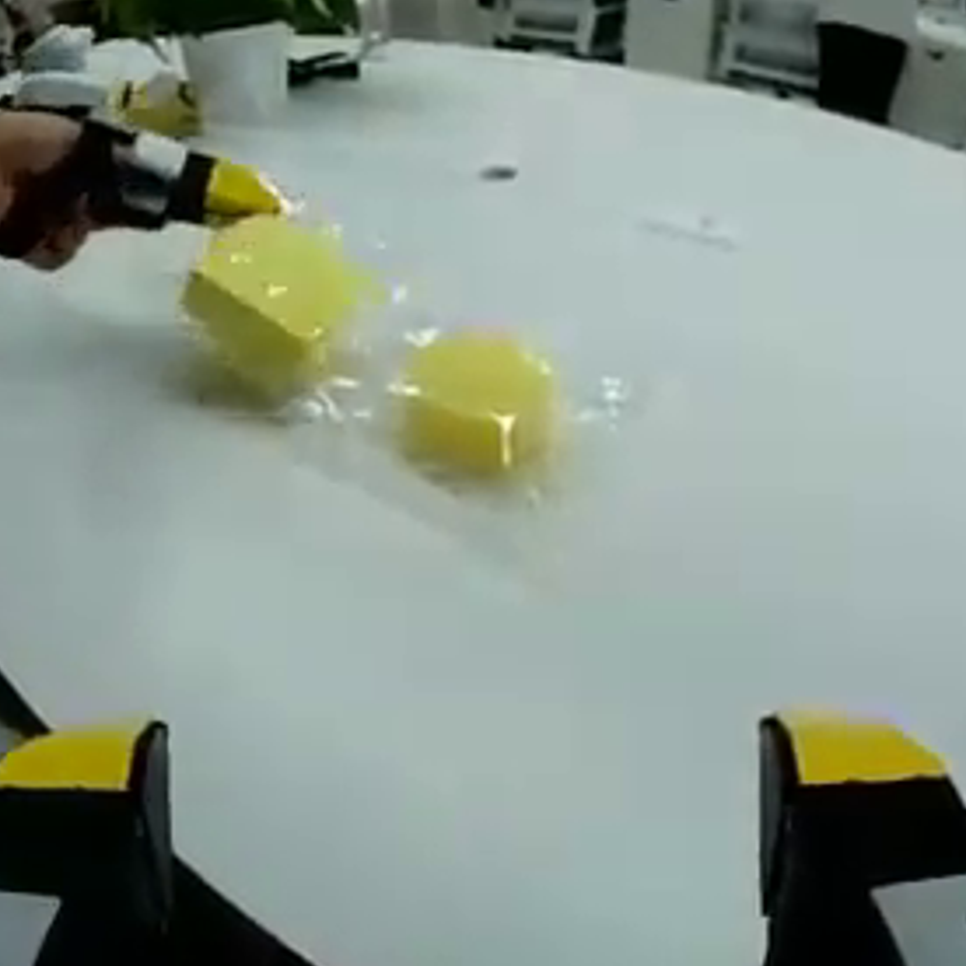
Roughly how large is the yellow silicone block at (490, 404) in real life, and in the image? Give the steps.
Physical size ≈ 7.1 cm
Endpoints: (407, 404), (554, 404)
Size in pixels = 554 - 407 = 147 px
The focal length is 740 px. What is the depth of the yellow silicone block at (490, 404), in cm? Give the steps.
Distance = focal length · physical size / size in pixels = 740 · 7.1 / 147 = 35.7 cm
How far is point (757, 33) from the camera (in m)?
2.68
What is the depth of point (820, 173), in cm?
73.5
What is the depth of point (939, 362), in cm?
44.0
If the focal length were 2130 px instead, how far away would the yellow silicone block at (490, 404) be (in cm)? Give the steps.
Distance = focal length · physical size / size in pixels = 2130 · 7.1 / 147 = 102.9 cm
